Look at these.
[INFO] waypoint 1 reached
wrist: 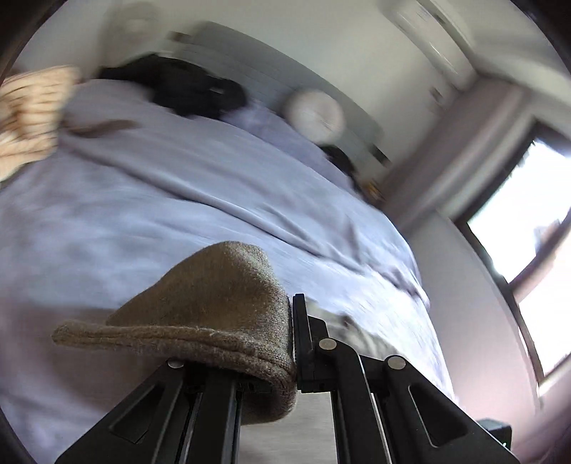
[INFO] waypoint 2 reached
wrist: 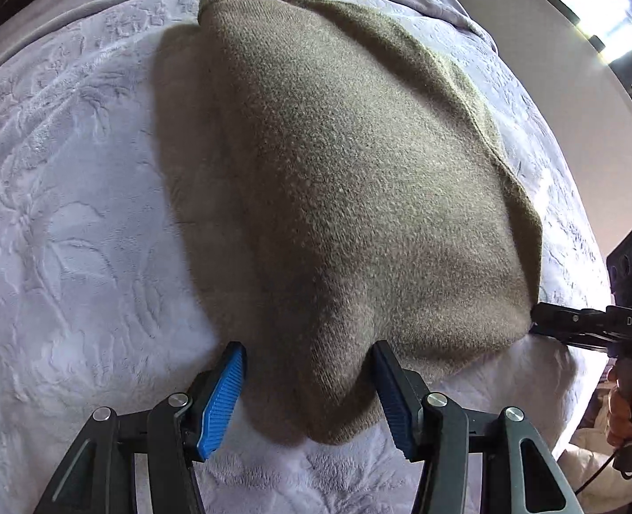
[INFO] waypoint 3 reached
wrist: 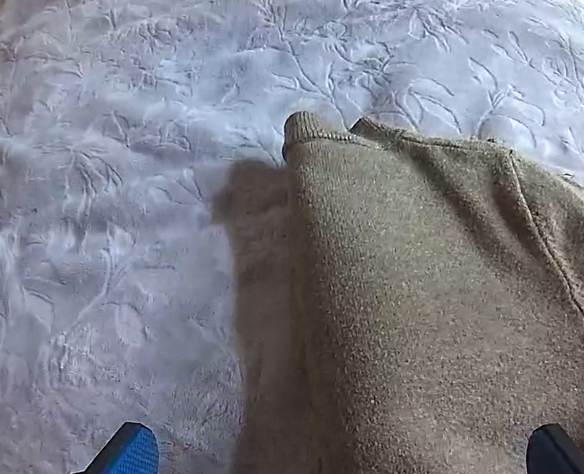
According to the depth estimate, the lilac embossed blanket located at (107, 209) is 29 centimeters from the camera.
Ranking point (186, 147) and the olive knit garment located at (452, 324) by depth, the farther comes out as point (186, 147).
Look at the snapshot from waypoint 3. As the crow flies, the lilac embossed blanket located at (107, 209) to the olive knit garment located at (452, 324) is 23 centimeters.
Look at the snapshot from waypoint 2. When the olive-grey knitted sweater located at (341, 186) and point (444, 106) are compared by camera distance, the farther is point (444, 106).
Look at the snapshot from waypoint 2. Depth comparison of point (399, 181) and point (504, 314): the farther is point (504, 314).
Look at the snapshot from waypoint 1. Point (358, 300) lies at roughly 48 centimeters from the camera.
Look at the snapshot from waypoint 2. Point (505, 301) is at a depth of 17 centimeters.
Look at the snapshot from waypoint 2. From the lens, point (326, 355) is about 11 centimeters away.
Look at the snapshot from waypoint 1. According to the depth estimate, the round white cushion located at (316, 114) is 117 centimeters from the camera.
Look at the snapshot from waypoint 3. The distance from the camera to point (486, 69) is 35 centimeters.
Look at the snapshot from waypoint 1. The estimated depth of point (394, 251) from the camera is 83 centimeters.
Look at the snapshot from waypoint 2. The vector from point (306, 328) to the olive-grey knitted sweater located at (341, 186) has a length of 7 centimeters.
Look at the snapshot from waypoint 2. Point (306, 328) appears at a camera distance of 12 centimeters.
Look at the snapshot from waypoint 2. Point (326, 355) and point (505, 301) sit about 15 centimeters from each other.
